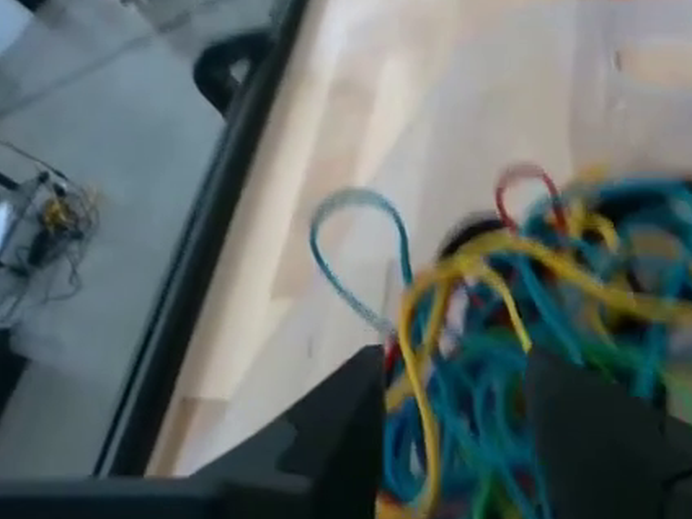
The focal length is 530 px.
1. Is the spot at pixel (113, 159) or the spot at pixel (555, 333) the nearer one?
the spot at pixel (555, 333)
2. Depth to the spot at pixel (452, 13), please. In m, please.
0.33 m
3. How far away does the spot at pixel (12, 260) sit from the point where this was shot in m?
2.78 m
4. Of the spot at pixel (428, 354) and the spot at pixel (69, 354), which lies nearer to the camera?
the spot at pixel (428, 354)
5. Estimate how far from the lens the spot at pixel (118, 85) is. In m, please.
3.31 m
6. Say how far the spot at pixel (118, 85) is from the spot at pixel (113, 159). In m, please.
0.71 m
